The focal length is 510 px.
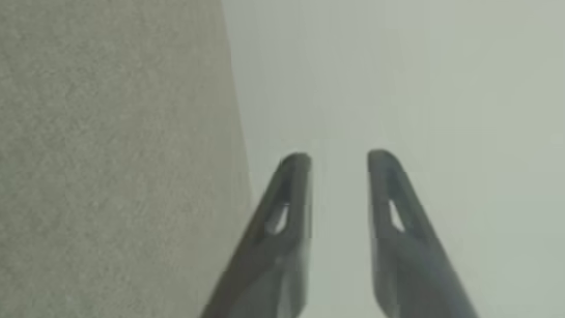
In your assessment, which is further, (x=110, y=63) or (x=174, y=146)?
(x=174, y=146)

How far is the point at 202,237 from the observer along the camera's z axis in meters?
0.352

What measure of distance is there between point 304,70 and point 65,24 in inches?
17.67

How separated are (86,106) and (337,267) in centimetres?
68.1

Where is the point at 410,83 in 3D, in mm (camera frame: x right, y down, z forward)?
(159, -95, 623)

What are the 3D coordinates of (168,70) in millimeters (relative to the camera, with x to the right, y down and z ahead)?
(-63, -49, 295)

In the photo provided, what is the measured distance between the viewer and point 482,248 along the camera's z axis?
30.57 inches

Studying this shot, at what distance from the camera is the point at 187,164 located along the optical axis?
0.325 metres

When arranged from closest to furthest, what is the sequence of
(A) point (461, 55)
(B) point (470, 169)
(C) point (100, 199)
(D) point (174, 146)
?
(C) point (100, 199), (D) point (174, 146), (A) point (461, 55), (B) point (470, 169)

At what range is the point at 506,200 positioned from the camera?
711mm

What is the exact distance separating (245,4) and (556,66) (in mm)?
381

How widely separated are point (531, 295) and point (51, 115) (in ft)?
2.759

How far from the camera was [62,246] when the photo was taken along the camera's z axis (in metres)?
0.212

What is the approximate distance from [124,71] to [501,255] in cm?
70.3

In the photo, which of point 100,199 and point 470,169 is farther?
point 470,169

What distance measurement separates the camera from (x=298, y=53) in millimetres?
624

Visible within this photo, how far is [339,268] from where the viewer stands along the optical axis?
0.855 meters

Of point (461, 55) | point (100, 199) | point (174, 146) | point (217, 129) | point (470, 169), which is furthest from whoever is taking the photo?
point (470, 169)

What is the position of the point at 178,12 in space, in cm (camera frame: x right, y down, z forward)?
(-6.0, -8.6, 30.7)

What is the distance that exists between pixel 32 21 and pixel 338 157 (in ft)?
1.805

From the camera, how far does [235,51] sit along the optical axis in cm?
63.5

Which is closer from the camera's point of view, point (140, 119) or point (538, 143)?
point (140, 119)

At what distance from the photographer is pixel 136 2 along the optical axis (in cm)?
25.7
